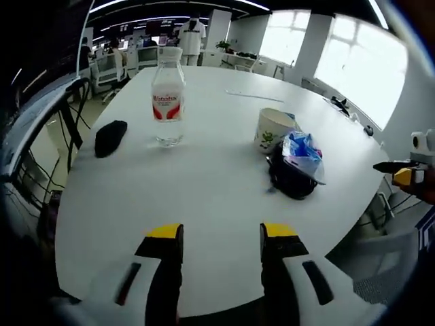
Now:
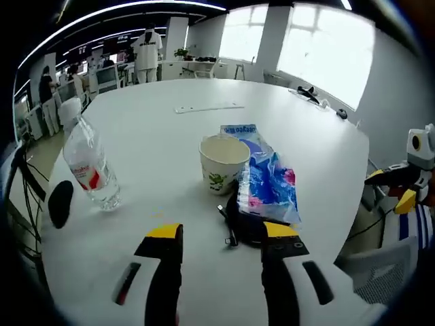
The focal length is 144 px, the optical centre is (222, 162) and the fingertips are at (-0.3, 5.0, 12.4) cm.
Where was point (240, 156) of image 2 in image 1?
[287, 122]
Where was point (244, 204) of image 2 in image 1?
[287, 157]
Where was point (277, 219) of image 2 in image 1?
[309, 173]
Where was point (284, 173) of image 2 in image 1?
[314, 150]
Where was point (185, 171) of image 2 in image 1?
[237, 134]
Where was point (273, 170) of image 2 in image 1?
[307, 144]
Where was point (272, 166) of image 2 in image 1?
[307, 141]
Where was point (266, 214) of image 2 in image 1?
[302, 166]
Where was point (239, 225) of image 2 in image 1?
[280, 173]
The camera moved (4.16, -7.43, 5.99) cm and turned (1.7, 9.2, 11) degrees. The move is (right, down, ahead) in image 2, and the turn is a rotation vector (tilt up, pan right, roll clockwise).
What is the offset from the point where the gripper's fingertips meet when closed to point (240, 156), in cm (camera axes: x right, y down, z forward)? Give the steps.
In image 1: (287, 122)
Lens distortion: too large to triangulate
Depth by eye ≈ 21.4 cm
Right of the camera = (x - centre x) · depth / focal length = (240 - 222) · 21.4 / 144 = 2.7 cm
Down from the camera = (y - centre y) · depth / focal length = (156 - 162) · 21.4 / 144 = -0.9 cm
From the fingertips = (right, down, depth) - fingertips = (2.7, -0.9, 21.4) - (-0.3, 5.0, 12.4) = (3.0, -5.9, 9.0) cm
Between the fingers? no
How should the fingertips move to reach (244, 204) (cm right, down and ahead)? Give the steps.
In image 1: (287, 157)
Lens distortion: small
Without the rotation = (287, 157) rotated by (-1.7, -9.2, -11) degrees = (259, 152)
Disparity in y = 152 - 204 = -52 px
Pixels from centre = 152 - 162 = -10 px
Depth = (focal length · move down - pixels from centre · move ahead) / disparity = (144 · (-7.43) - (-10) · 5.99) / (-52) = (-1069.92 - (-59.9)) / (-52) = -1010.02 / (-52) = 19.4 cm
Right of the camera ≈ 3.1 cm
Down from the camera ≈ 5.9 cm
From the fingertips = (right, down, depth) - fingertips = (3.1, 5.9, 19.4) - (-0.3, 5.0, 12.4) = (3.4, 0.9, 7.0) cm
Between the fingers? no
